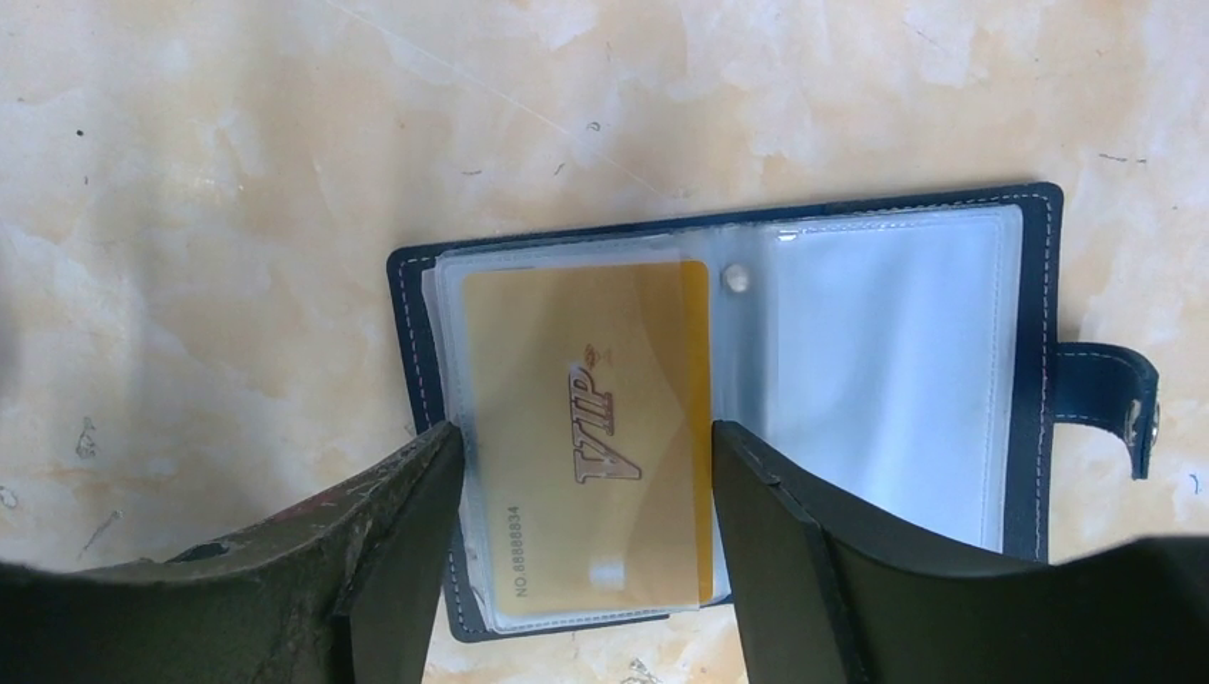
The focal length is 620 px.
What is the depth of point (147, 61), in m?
0.13
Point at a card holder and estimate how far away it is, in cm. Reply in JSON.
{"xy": [883, 345], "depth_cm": 15.5}
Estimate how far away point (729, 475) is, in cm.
13.0
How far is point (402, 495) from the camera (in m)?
0.10
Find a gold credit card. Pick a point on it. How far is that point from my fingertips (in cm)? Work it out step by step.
Where the fingertips would meet: at (588, 431), depth ≈ 14.9 cm
Gold credit card: at (589, 334), depth ≈ 14.0 cm
Forward = object depth - fingertip depth = 14.0 - 14.9 = -0.9 cm
Right of the fingertips ≈ 0.0 cm
Down from the fingertips ≈ -2.3 cm
Total distance = √(forward² + right² + down²) = √((-0.9)² + 0.0² + (-2.3)²) = 2.5 cm
